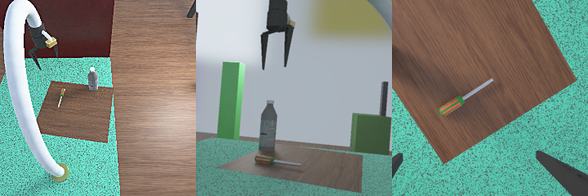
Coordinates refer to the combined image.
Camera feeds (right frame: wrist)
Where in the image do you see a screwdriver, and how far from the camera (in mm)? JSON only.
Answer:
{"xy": [460, 99], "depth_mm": 411}

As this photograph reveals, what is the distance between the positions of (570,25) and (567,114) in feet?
0.705

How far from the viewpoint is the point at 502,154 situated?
47.1 cm

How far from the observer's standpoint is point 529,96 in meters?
0.472

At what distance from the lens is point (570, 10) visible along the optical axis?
47.5 centimetres

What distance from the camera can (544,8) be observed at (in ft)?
1.507

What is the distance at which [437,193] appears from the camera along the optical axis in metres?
0.442

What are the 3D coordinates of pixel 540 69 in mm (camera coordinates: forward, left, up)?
(472, -117, 70)

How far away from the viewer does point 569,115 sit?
1.645ft

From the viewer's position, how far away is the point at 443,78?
1.372ft

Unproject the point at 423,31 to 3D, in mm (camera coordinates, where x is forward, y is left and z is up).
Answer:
(397, 155, 156)

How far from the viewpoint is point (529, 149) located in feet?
1.596
